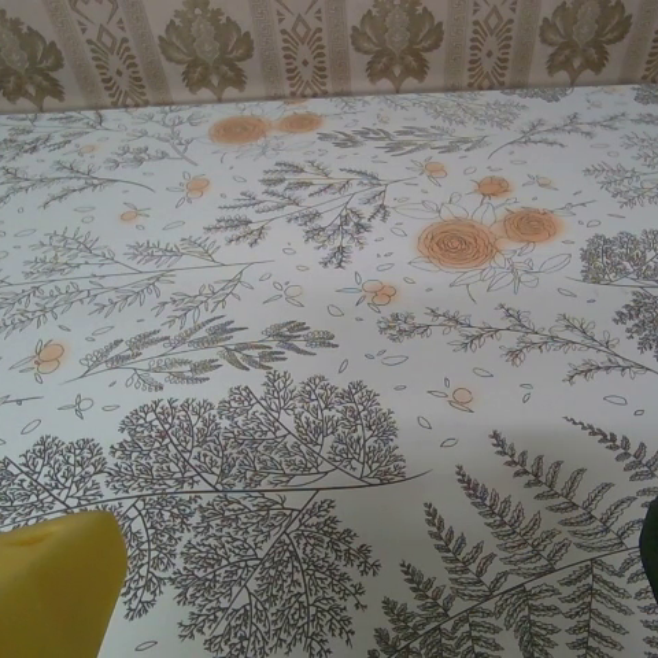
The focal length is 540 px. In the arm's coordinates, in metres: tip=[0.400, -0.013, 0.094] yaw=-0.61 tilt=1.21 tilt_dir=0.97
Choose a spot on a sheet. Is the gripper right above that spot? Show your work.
Sheet: pixel (376, 359)
Where the gripper would land: (396, 649)
Error right in the picture ~ -0.005 m
Error up in the picture ~ 0.106 m
Picture right, in the arm's axes = (cos(yaw), sin(yaw)) = (cos(-0.61), sin(-0.61)) = (0.820, -0.573)
Picture up, in the arm's axes = (-sin(yaw), cos(yaw)) = (0.573, 0.820)
Move = error right * picture right + error up * picture up = -0.005 * (0.820, -0.573) + 0.106 * (0.573, 0.820) = (0.057, 0.090) m
New position = tip + move = (0.400, -0.013) + (0.057, 0.090) = (0.457, 0.077) m
Length of the move = sqrt(0.057**2 + 0.090**2) = 0.107 m
Lined up (within 0.02 m)? 0.107 >= 0.02, so no
